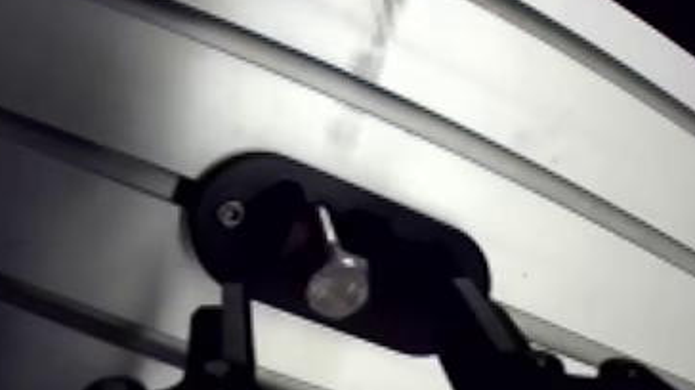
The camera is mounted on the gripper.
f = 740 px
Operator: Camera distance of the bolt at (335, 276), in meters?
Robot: 0.186 m
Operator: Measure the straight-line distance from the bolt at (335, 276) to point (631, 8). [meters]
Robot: 0.170 m
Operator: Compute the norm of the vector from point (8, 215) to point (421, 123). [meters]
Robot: 0.139 m
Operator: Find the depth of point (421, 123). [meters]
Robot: 0.249 m
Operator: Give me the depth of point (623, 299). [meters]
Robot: 0.273 m
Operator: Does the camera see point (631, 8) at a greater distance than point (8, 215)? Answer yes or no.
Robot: yes
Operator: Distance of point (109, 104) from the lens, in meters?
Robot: 0.215 m
